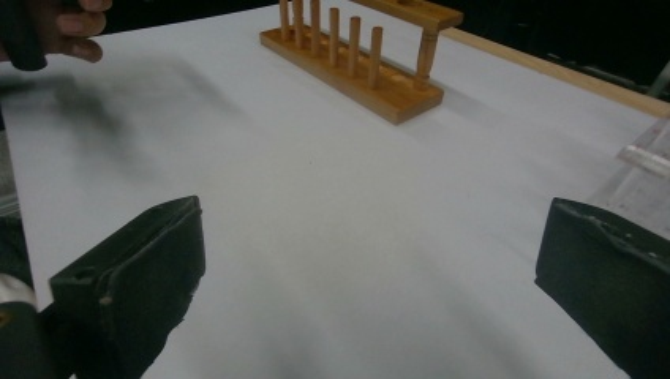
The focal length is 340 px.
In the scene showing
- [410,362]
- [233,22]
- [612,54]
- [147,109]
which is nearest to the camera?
[410,362]

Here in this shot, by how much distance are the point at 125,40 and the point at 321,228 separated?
16.11 inches

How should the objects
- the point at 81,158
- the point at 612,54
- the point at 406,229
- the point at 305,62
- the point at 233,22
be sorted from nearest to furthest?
1. the point at 406,229
2. the point at 81,158
3. the point at 305,62
4. the point at 233,22
5. the point at 612,54

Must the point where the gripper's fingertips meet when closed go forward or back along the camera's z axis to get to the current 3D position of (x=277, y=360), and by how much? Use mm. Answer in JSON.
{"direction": "forward", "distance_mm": 51}

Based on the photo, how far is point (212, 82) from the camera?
14.43 inches

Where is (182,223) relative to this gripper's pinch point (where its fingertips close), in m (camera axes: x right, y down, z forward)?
(-0.042, 0.001, -0.037)

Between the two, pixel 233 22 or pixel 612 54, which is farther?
pixel 612 54

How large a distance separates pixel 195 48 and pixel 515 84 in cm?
38.7

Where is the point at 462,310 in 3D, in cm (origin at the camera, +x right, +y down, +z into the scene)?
(6.9, 6.5, 18.4)

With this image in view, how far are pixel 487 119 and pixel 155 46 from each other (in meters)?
0.41

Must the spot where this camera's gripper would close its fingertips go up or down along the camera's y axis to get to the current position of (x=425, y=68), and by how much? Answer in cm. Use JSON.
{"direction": "up", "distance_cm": 11.8}

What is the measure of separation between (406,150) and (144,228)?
9.55 inches

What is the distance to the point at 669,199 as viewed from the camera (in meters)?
0.17

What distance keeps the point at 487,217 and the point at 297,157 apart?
0.485 feet

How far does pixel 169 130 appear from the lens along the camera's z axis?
0.988 feet

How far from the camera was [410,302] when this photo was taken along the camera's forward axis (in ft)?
0.61

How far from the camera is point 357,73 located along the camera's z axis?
35.5 centimetres

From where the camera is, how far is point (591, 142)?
0.30 meters

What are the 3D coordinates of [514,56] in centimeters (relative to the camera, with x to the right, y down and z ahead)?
(26.0, -19.2, 49.3)

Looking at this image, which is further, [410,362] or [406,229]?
[406,229]

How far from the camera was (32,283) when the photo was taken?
0.19 m

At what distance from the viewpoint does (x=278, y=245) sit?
0.21 meters

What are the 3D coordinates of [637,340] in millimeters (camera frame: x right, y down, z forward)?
(57, 29, 64)

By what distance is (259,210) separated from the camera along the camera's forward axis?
23.4 centimetres

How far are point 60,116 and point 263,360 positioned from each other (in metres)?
0.30

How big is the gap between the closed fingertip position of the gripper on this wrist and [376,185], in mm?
145
